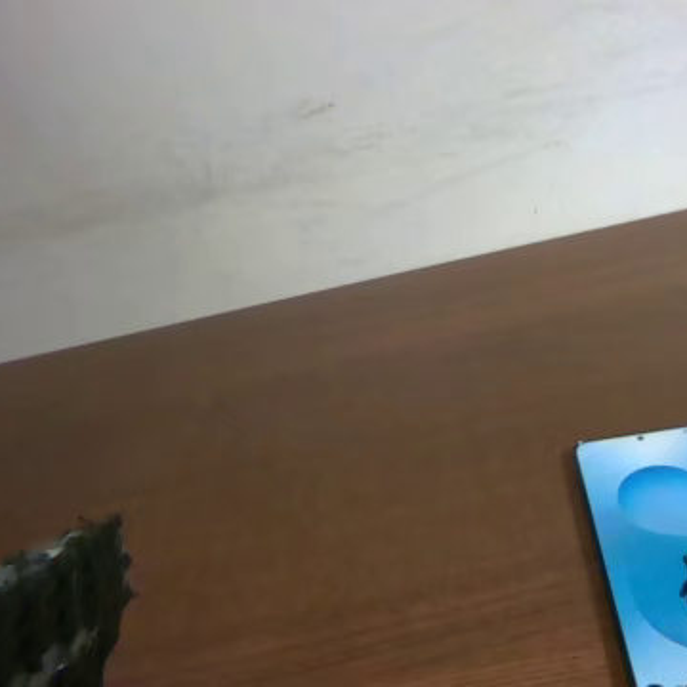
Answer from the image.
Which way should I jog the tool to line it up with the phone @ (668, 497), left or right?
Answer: right
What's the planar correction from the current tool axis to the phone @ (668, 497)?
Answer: 12.3 cm right; 13.0 cm down
